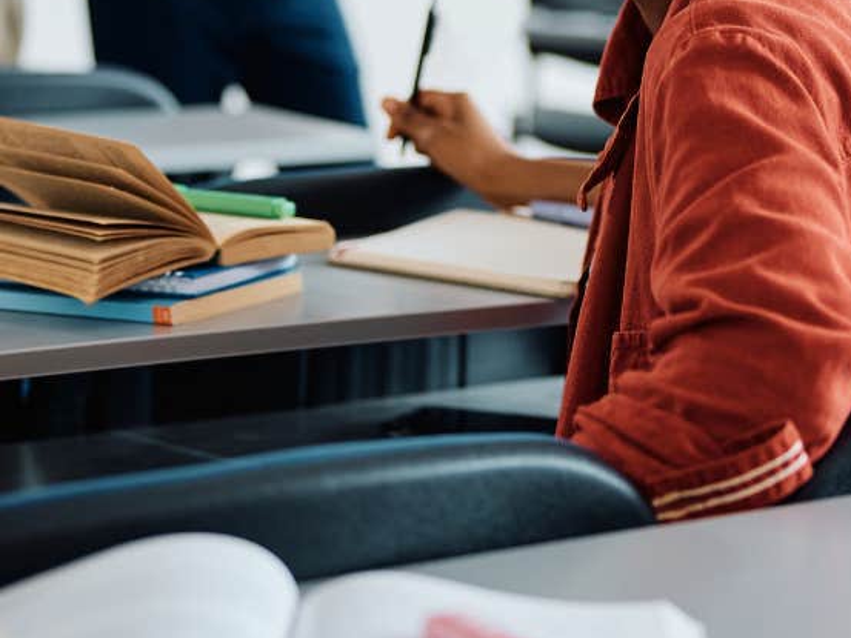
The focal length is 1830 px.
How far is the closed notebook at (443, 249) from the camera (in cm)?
163.7
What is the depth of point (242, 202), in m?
1.603
